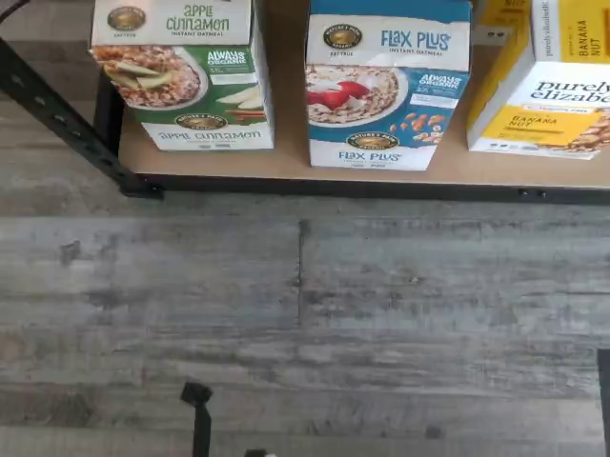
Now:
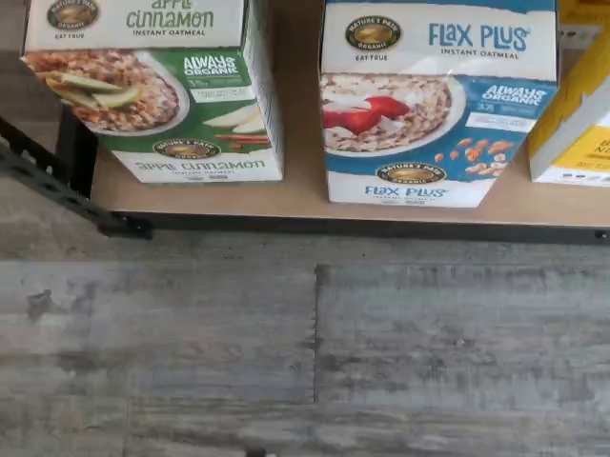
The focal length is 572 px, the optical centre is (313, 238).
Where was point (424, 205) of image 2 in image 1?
[385, 168]
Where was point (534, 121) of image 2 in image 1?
[456, 100]
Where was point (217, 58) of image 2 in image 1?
[232, 52]
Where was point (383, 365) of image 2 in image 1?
[353, 298]
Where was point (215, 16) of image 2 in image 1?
[230, 22]
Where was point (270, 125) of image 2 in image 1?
[265, 103]
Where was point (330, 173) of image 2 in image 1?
[311, 141]
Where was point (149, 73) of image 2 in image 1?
[181, 63]
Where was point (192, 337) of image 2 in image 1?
[198, 278]
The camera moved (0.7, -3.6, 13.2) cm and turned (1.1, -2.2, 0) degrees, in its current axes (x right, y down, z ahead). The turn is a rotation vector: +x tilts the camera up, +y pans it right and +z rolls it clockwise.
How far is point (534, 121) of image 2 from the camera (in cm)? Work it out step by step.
Same point in image 1: (456, 100)
Lens distortion: small
With the camera's turn undone = (456, 100) rotated by (-1.1, 2.2, 0) degrees = (479, 110)
Disparity in x = 479 - 534 = -55 px
Pixels from centre = 479 - 313 = 166 px
Depth = (focal length * move right - pixels from centre * move ahead) / disparity = (572 * 0.7 - 166 * 13.2) / (-55) = (400.4 - 2191.2) / (-55) = -1790.8 / (-55) = 32.6 cm
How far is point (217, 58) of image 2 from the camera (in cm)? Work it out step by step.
Same point in image 1: (232, 52)
Lens distortion: small
With the camera's turn undone = (232, 52) rotated by (-1.1, 2.2, 0) degrees = (255, 65)
Disparity in x = 255 - 217 = 38 px
Pixels from centre = 255 - 313 = -58 px
Depth = (focal length * move right - pixels from centre * move ahead) / disparity = (572 * 0.7 - (-58) * 13.2) / 38 = (400.4 - (-765.6)) / 38 = 1166 / 38 = 30.7 cm
